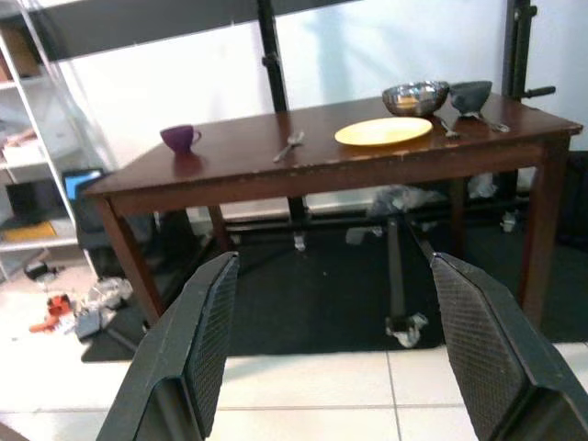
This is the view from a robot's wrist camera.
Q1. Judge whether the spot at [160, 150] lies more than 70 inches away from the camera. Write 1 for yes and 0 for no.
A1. 0

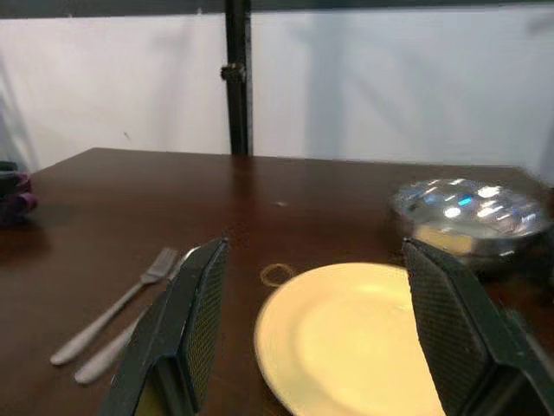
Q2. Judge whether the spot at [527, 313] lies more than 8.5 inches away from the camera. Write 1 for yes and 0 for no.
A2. 1

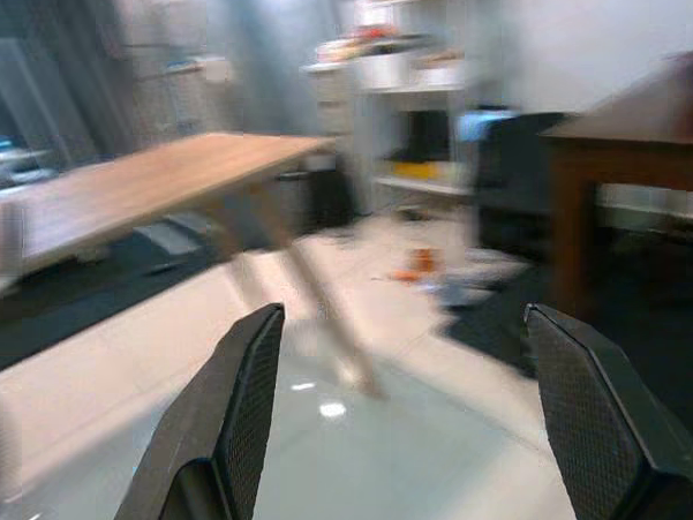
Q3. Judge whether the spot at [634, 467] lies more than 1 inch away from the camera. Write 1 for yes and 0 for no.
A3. 1

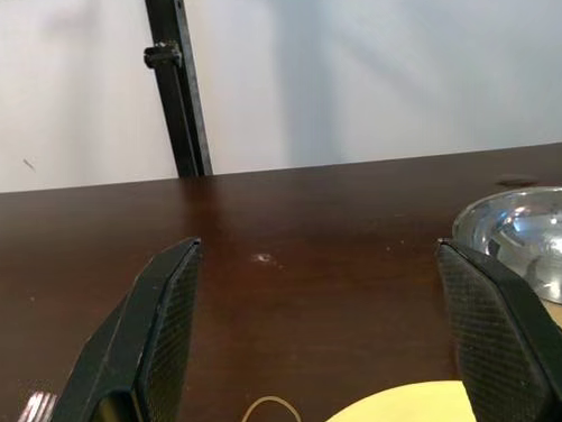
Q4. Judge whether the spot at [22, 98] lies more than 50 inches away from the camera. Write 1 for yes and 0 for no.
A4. 0

